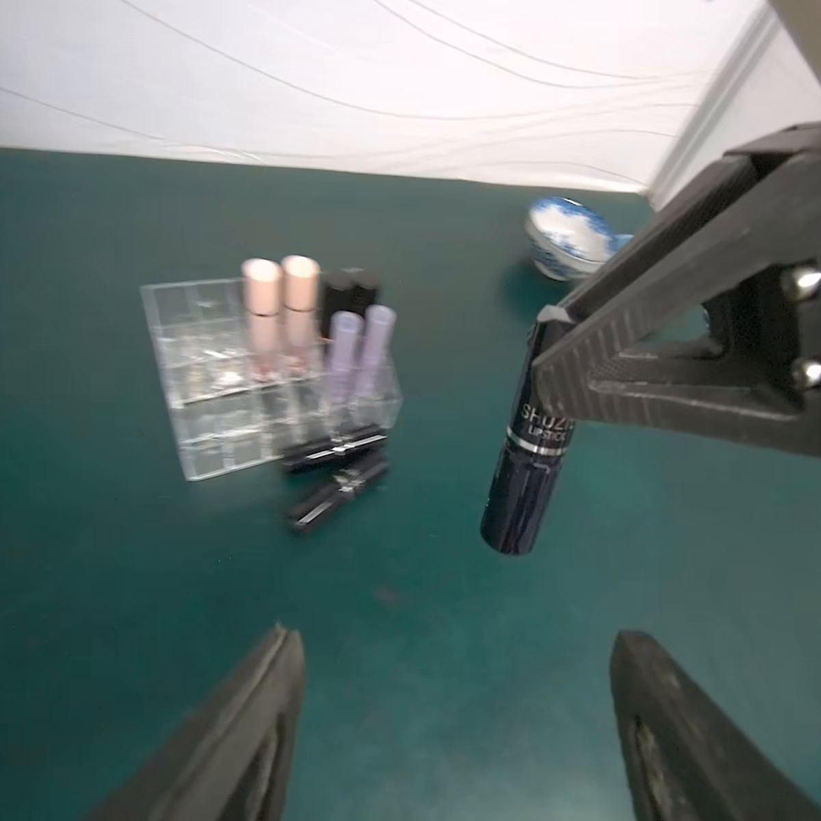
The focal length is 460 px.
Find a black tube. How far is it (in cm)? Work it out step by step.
Location: (536, 442)
Opposite edges: (508, 424), (569, 440)
Size in pixels = sqrt((569 - 508)^2 + (440 - 424)^2) = 63 px
Real size ≈ 1.9 cm
Distance = focal length * real size / size in pixels = 460 * 1.9 / 63 = 13.9 cm
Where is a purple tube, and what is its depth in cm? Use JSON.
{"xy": [380, 317], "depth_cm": 31.5}
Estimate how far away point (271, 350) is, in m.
0.32
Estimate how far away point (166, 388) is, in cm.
32.7
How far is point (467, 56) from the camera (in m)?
0.53
